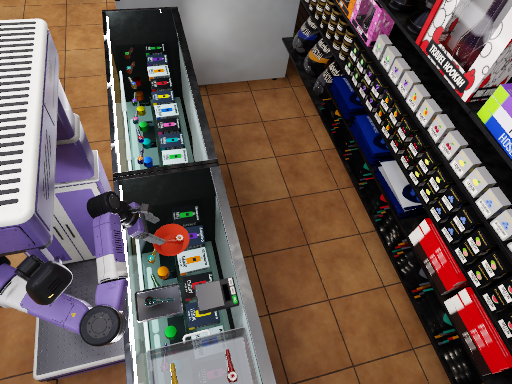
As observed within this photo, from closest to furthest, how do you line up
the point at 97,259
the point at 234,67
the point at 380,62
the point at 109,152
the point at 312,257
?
the point at 97,259 < the point at 380,62 < the point at 312,257 < the point at 109,152 < the point at 234,67

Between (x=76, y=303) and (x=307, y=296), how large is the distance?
66.22 inches

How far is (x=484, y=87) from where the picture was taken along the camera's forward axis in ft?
4.38

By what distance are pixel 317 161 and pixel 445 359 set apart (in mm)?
1720

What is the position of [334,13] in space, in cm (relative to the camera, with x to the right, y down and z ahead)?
(46.8, -106.4, 221.4)

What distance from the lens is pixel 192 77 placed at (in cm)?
204.8

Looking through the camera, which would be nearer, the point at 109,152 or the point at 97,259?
the point at 97,259

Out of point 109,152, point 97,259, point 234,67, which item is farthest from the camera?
point 234,67

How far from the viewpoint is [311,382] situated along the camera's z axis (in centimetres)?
211.6

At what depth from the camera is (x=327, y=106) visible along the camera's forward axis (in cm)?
250.5

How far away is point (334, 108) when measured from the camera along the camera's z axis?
8.138ft

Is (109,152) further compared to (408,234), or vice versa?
(109,152)

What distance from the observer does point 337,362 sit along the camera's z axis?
7.189 feet

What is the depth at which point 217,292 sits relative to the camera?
1.35m

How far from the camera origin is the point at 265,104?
3387 millimetres

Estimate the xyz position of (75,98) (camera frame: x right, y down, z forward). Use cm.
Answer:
(-155.3, -80.4, 319.4)

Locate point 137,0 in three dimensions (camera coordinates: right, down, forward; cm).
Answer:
(-83.3, -134.6, 260.9)

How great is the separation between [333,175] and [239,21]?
4.705ft

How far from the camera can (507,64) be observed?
126.4 centimetres

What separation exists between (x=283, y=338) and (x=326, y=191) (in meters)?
1.17

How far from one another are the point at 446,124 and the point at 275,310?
4.793 ft

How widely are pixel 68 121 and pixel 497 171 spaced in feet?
5.54

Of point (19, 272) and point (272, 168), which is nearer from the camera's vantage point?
point (19, 272)
